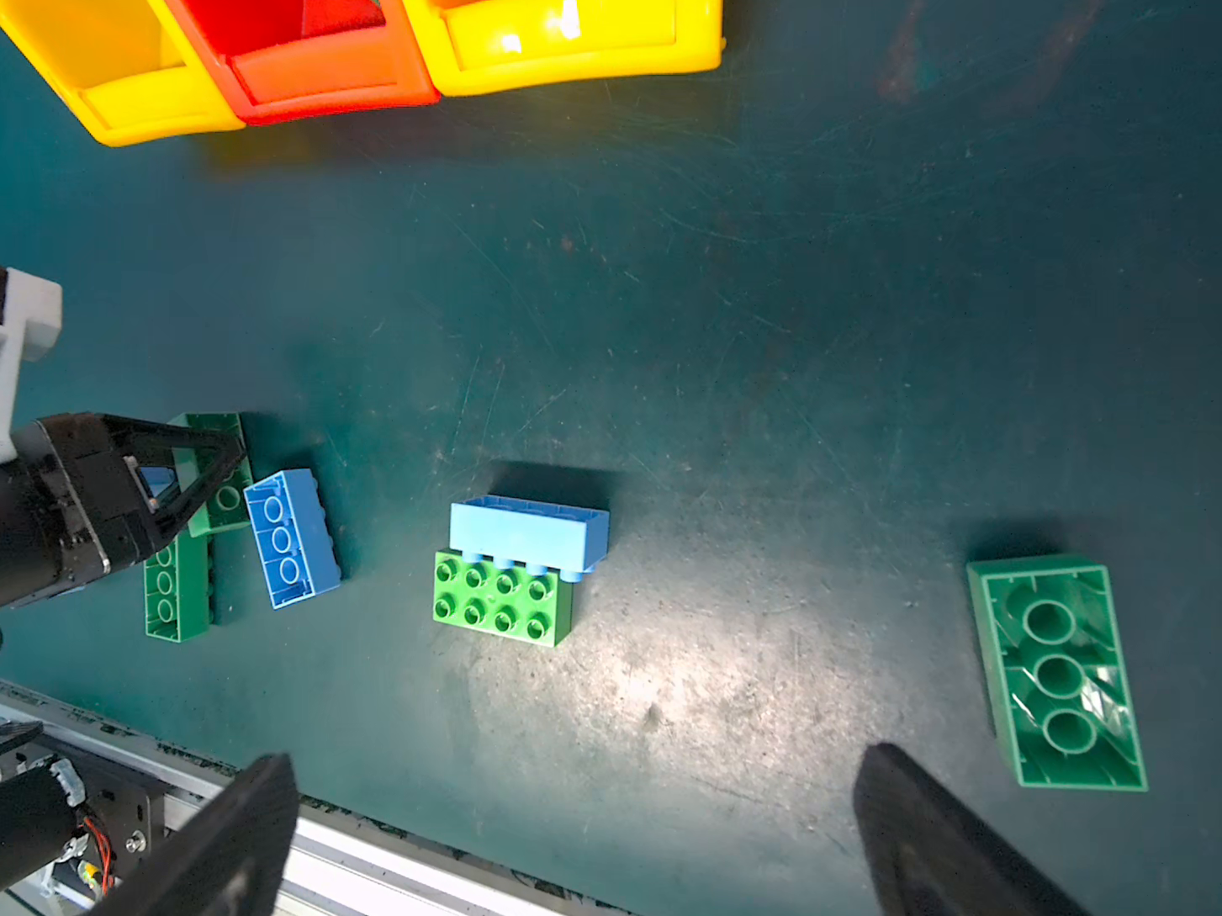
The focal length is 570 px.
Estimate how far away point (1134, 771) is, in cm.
16.9
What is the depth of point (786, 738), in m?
0.227
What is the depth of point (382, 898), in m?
0.309
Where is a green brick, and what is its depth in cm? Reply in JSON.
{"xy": [1042, 601], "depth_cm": 17.4}
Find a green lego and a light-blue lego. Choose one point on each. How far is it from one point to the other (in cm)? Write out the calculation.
Green lego: at (178, 588), depth ≈ 33.4 cm
Light-blue lego: at (285, 507), depth ≈ 30.0 cm
Offset across the image ≈ 9.2 cm
Depth offset = 33.4 - 30.0 = 3.4 cm
Total distance = sqrt(offset across the image^2 + depth offset^2) = sqrt(9.2^2 + 3.4^2) = 9.8 cm
